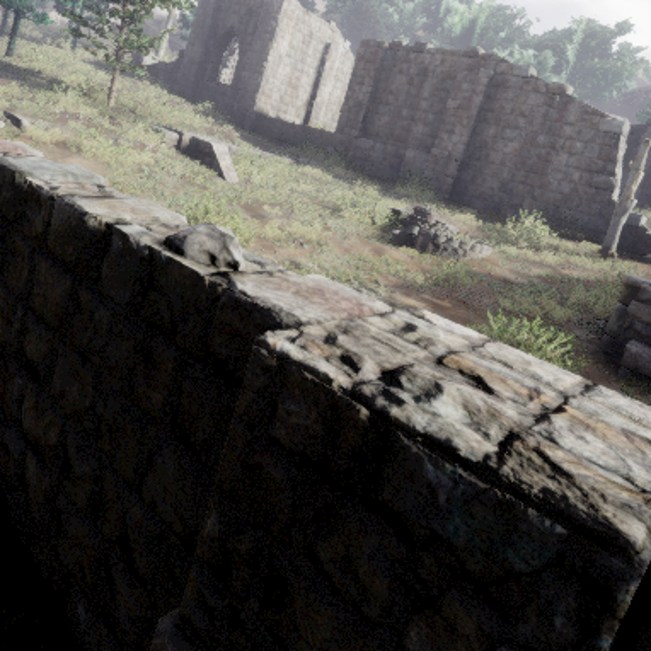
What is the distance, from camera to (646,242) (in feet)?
63.3

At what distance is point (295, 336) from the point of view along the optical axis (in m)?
2.17

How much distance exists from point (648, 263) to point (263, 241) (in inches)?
487

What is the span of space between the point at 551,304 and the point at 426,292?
2.76 m

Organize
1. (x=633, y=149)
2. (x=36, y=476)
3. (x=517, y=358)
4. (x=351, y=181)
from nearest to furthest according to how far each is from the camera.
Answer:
(x=517, y=358), (x=36, y=476), (x=351, y=181), (x=633, y=149)

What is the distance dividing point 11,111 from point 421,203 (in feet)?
46.1

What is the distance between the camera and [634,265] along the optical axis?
1748cm

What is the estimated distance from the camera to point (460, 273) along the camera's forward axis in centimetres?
1303

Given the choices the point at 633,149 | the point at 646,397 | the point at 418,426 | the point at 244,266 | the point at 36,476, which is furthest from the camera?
the point at 633,149

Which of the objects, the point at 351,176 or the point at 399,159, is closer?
the point at 351,176

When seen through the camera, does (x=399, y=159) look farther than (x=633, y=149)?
No

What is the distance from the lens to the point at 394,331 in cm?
258

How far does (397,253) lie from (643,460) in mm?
12587

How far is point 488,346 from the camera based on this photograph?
2.76 metres

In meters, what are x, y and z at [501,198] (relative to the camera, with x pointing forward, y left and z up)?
(21.58, -6.66, 4.98)

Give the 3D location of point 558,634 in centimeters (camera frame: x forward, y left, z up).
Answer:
(160, -56, -76)

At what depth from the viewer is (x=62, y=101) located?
15.6 metres

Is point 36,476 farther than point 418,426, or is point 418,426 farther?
point 36,476

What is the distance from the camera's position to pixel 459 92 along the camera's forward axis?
21.5 metres

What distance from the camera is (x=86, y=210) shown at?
335 centimetres

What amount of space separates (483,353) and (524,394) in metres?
0.38

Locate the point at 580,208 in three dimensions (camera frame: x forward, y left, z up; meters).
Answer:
(20.20, -8.81, 4.23)

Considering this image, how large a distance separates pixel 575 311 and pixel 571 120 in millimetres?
10458
